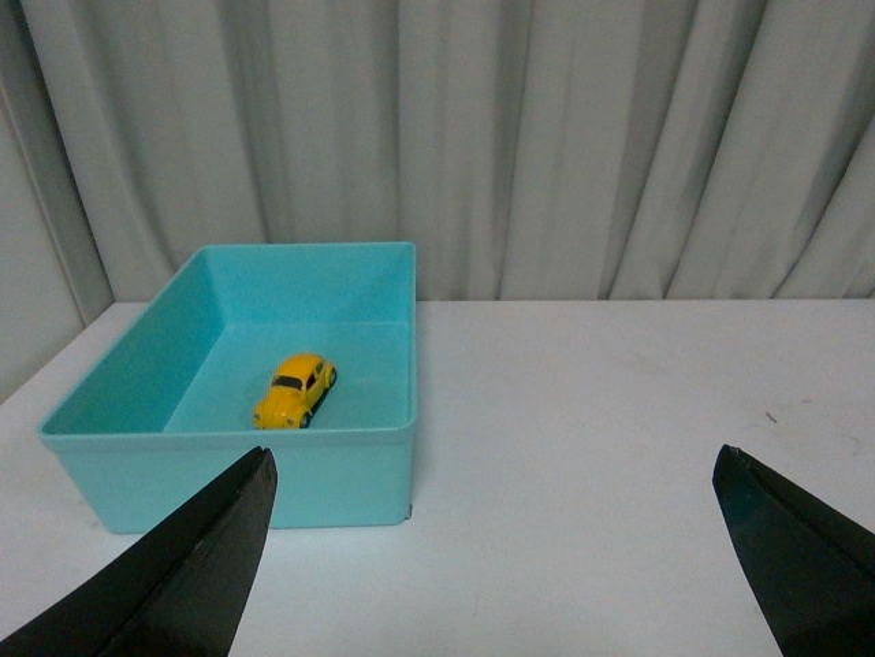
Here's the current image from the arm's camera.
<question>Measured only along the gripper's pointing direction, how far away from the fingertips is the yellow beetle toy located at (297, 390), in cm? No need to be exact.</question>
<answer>30 cm</answer>
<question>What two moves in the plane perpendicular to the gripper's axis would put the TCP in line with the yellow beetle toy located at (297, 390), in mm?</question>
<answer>127 mm to the left and 202 mm down</answer>
